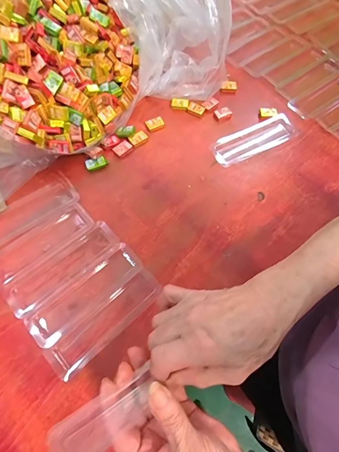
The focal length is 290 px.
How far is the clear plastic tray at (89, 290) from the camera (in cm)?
33.7
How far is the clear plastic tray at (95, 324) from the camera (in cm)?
32.7
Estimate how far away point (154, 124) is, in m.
0.431
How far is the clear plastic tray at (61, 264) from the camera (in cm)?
34.7
